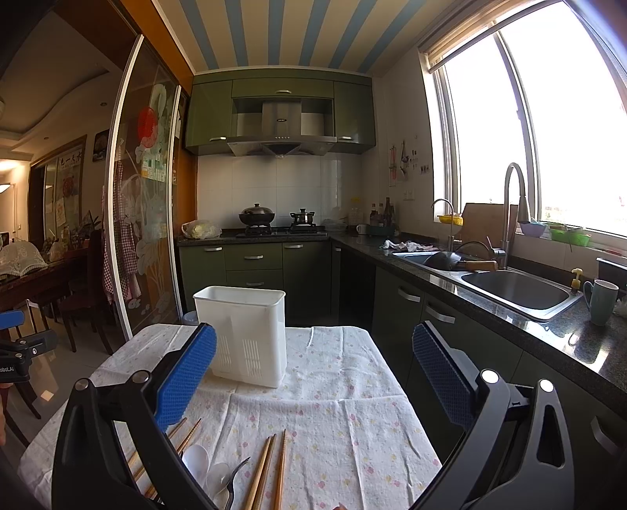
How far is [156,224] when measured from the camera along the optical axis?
1.459 metres

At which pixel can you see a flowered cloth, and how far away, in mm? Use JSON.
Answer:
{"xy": [333, 412], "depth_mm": 304}

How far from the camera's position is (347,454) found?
0.741ft

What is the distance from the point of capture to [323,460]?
0.219m

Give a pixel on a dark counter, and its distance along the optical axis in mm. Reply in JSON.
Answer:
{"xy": [501, 316], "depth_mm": 389}

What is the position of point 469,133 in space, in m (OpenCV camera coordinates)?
(1.011, -0.802, 1.146)

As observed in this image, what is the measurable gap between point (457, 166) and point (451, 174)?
0.082 m

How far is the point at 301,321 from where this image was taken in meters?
2.112

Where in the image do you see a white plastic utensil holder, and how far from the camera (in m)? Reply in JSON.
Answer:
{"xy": [243, 334], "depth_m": 0.343}

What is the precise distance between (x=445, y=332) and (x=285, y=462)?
0.555 metres

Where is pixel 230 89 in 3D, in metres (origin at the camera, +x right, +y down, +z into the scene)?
(-0.749, -1.560, 1.733)

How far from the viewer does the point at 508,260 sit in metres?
0.810

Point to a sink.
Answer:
[521, 290]

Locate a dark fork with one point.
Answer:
[231,486]

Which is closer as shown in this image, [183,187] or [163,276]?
[163,276]

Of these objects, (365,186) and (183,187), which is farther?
(365,186)

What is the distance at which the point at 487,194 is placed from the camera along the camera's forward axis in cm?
110.5

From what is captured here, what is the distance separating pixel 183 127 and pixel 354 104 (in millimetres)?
1608

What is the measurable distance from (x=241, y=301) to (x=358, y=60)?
229.1 cm

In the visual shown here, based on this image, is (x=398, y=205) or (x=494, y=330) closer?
(x=494, y=330)

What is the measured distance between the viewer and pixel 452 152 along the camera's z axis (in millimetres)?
1333

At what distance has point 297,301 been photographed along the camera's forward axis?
205.5 centimetres
